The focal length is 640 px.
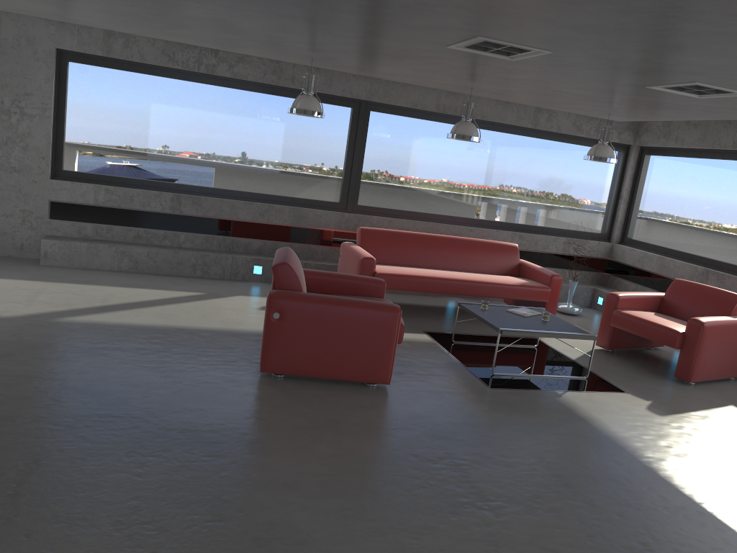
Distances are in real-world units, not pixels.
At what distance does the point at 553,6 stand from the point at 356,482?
107 inches

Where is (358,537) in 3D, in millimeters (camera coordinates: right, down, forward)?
(-46, 1244, 3044)

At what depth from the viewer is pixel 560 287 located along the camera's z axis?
309 inches

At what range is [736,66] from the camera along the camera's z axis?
4.02 meters

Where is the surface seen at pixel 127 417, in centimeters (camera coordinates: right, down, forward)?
(-148, 87, 392)

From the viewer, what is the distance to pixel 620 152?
9652 millimetres

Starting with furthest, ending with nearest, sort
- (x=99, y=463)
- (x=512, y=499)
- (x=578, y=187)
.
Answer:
(x=578, y=187), (x=512, y=499), (x=99, y=463)

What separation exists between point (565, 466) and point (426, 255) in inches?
168

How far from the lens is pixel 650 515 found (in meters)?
3.64

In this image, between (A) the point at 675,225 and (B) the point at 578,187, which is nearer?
(A) the point at 675,225

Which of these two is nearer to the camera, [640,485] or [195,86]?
[640,485]

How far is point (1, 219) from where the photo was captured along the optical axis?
7.49 metres

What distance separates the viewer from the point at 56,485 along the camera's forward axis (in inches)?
123

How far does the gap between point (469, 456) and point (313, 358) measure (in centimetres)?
145

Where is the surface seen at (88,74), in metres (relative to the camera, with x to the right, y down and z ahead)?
(-3.30, -2.38, 7.54)

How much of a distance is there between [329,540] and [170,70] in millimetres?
6408

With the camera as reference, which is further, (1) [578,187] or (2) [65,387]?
(1) [578,187]

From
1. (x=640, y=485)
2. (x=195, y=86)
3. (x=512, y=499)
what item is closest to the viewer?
(x=512, y=499)

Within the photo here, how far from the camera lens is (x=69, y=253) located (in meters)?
7.48

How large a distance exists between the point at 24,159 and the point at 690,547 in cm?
753

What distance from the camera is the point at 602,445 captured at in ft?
14.9

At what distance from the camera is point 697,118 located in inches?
269

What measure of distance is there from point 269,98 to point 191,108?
0.98 m
